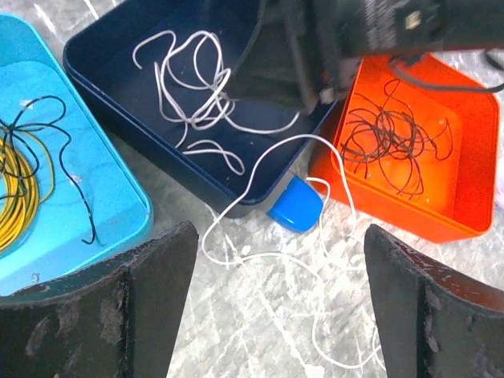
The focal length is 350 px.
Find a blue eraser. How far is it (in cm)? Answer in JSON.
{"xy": [295, 211], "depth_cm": 31.3}
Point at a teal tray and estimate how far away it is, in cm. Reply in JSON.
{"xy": [7, 68], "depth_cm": 27.7}
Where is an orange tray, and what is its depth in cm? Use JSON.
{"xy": [418, 215], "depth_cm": 32.9}
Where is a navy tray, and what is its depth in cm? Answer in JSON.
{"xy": [115, 87], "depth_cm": 30.4}
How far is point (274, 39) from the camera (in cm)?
21.4
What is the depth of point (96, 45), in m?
0.275
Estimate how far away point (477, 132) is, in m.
0.418
